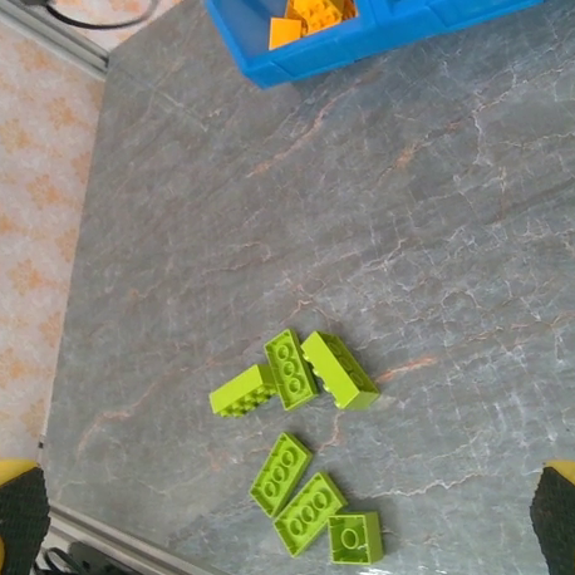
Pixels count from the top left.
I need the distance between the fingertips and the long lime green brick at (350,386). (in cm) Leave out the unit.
26.9
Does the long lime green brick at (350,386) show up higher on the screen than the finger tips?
yes
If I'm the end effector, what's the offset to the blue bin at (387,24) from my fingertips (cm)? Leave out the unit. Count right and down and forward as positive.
(7.7, -9.8, 36.6)
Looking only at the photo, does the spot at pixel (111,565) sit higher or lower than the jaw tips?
lower
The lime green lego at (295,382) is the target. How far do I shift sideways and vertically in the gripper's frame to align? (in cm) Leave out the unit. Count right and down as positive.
(0.6, 17.6)
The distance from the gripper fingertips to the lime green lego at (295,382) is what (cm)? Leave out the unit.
32.8
